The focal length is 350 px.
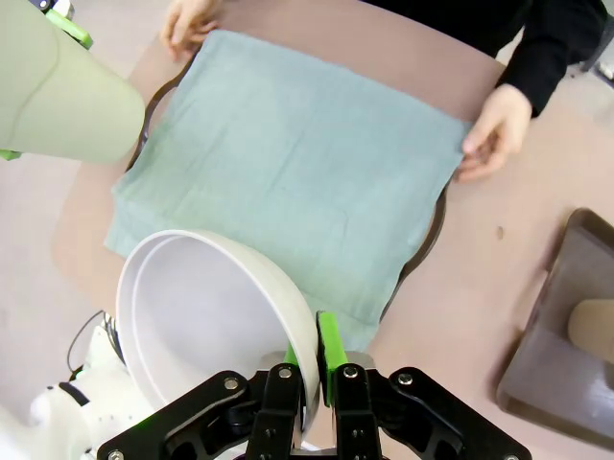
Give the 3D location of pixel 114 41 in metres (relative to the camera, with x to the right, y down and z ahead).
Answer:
(-0.929, -0.936, 1.314)

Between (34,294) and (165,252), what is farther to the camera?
(34,294)

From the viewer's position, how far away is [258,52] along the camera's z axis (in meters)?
0.44

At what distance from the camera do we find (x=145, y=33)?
4.225 ft

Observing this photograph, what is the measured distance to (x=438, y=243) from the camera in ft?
1.33

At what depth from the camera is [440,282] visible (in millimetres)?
402

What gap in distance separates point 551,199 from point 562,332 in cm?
18.0

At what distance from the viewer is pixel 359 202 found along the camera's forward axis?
41.2 cm

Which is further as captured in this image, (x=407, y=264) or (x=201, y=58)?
(x=201, y=58)

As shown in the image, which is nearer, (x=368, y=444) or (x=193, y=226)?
(x=368, y=444)

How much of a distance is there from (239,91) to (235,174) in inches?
4.73

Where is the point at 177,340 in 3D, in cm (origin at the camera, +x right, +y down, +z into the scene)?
(-7.1, 5.7, 17.4)

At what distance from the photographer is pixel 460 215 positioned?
40.5cm

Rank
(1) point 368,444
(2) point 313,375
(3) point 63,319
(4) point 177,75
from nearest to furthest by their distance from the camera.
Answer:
(1) point 368,444 < (2) point 313,375 < (4) point 177,75 < (3) point 63,319

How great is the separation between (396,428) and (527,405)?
414 mm

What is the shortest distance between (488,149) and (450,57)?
0.16m

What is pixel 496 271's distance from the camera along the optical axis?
1.291 ft

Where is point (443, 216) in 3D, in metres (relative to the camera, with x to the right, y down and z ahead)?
(0.154, -0.023, 0.376)

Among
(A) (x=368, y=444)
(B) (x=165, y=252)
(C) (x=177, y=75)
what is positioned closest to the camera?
(A) (x=368, y=444)

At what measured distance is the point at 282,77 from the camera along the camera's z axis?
43.6 centimetres

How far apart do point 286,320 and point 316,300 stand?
294 millimetres

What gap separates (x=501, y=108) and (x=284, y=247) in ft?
1.00

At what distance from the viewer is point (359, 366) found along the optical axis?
10.6cm
